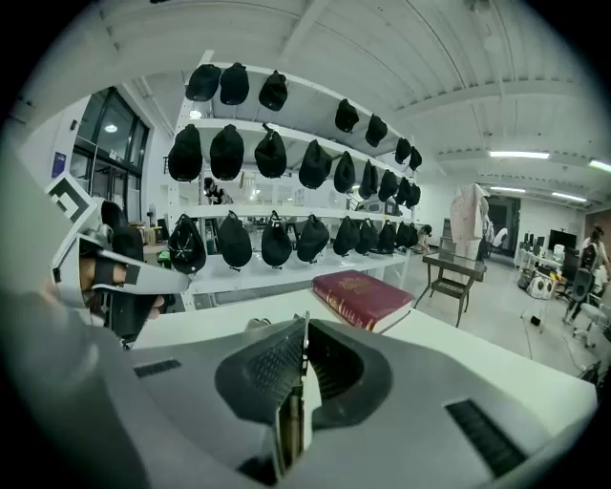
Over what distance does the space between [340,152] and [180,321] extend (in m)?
1.063

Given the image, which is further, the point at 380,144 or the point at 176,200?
the point at 380,144

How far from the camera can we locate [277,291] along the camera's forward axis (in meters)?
1.569

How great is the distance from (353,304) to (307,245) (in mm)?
484

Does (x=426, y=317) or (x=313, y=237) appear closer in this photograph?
(x=426, y=317)

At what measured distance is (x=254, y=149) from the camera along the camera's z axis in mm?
769

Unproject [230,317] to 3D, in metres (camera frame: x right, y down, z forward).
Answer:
(-0.171, 0.153, 0.280)

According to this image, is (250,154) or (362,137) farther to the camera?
(362,137)

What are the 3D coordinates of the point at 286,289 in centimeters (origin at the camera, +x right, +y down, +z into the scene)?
(-24.1, 47.2, 160.5)

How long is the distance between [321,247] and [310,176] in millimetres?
379

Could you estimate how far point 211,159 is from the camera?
1.586 ft

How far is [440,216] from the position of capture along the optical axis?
3199 mm

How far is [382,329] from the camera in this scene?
0.240 metres

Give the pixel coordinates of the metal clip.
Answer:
(289, 421)

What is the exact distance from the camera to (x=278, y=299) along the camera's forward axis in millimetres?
370

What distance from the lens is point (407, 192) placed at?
1.111 meters

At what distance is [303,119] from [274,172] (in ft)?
2.690

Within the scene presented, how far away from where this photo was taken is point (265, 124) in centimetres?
55.2
